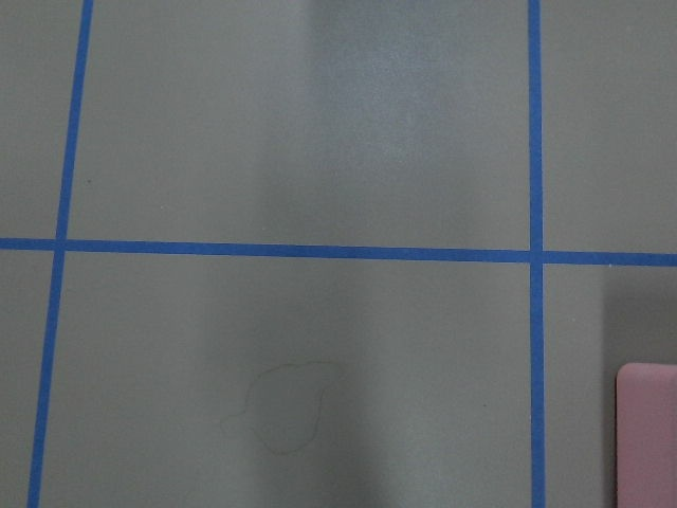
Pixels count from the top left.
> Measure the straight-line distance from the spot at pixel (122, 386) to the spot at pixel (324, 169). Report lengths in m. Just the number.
0.251
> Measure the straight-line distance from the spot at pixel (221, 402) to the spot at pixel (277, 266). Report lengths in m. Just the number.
0.122
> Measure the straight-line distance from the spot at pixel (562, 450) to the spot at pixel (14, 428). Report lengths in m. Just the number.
0.452
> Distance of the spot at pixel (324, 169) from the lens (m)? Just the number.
0.422
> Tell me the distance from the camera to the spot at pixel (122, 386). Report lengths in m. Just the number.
0.412
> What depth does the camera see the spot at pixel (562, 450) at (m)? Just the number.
0.381
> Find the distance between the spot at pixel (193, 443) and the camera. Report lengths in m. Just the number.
0.403
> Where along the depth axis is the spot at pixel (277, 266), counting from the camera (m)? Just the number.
0.415
